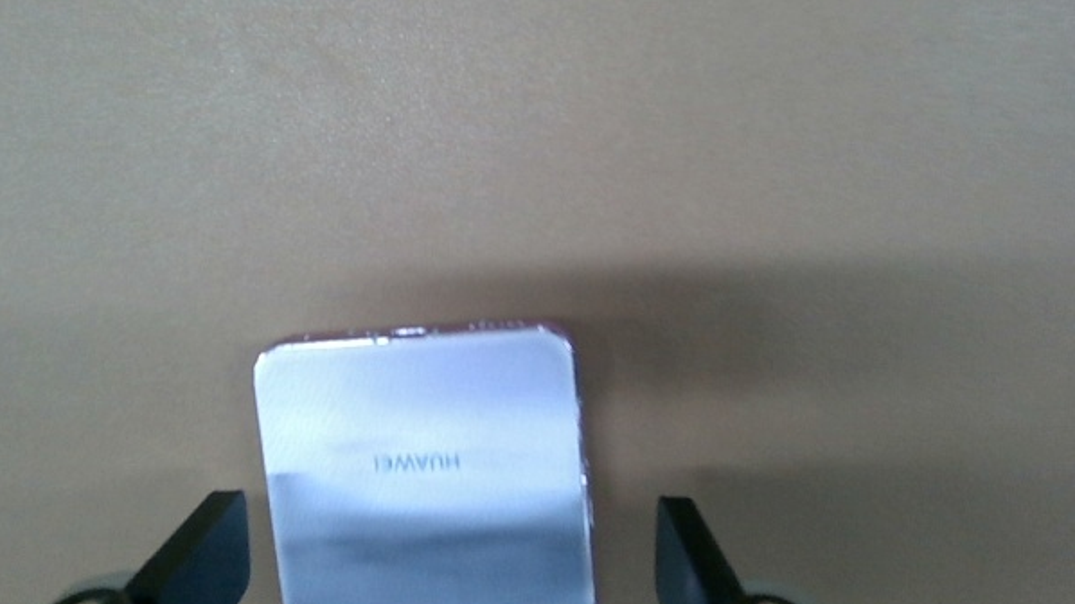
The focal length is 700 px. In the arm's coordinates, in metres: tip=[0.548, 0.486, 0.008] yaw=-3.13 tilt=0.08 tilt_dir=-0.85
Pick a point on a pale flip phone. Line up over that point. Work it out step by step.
Pale flip phone: pixel (426, 500)
Where the gripper would land: (458, 513)
Error right in the picture ≈ -0.006 m
Error up in the picture ≈ 0.007 m
Picture right, in the arm's axes = (cos(yaw), sin(yaw)) = (cos(-3.13), sin(-3.13)) = (-1.000, -0.012)
Picture up, in the arm's axes = (-sin(yaw), cos(yaw)) = (0.012, -1.000)
Move = error right × picture right + error up × picture up = -0.006 × (-1.000, -0.012) + 0.007 × (0.012, -1.000) = (0.006, -0.007) m
New position = tip + move = (0.548, 0.486) + (0.006, -0.007) = (0.554, 0.479) m
Distance to move = √(0.006² + (-0.007)²) = 0.009 m
Lined up to begin with (within 0.02 m)? 0.009 < 0.02, so yes
